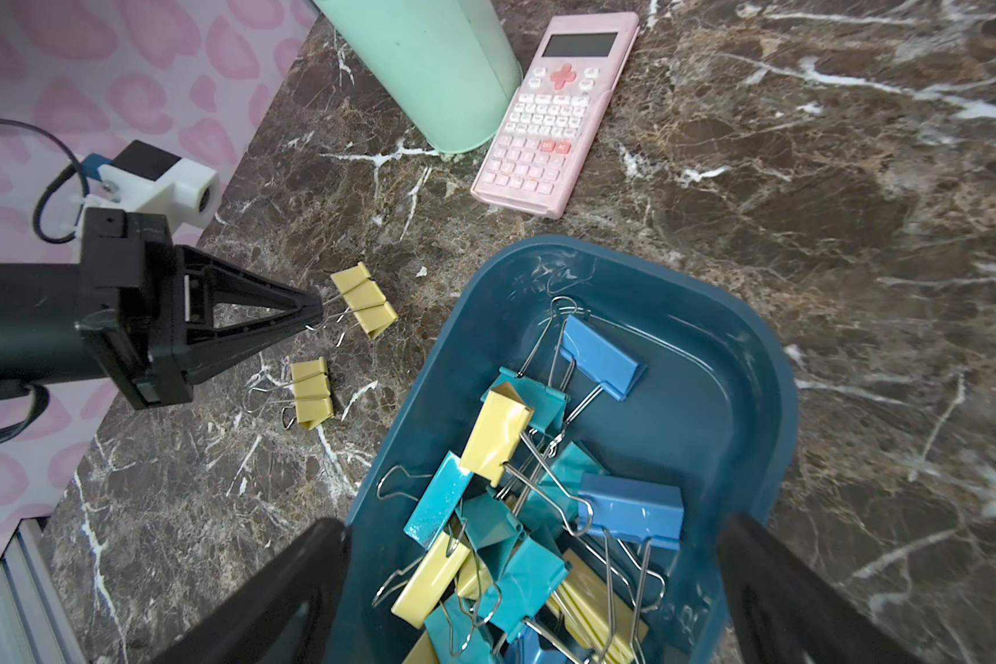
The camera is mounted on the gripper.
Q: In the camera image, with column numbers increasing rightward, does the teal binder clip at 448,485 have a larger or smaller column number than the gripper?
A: smaller
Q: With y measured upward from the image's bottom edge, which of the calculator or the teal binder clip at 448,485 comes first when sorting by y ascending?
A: the teal binder clip
